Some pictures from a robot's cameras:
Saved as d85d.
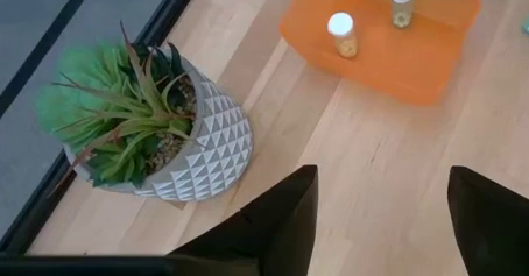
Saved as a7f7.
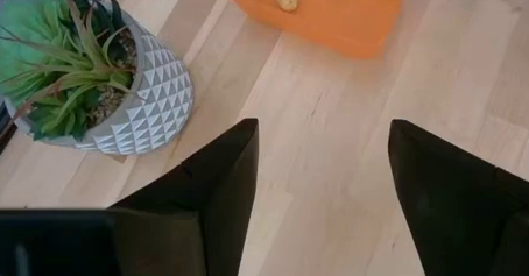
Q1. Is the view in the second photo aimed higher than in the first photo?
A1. No

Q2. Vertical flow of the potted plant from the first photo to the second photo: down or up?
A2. Up

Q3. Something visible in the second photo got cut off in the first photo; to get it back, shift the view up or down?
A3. Down

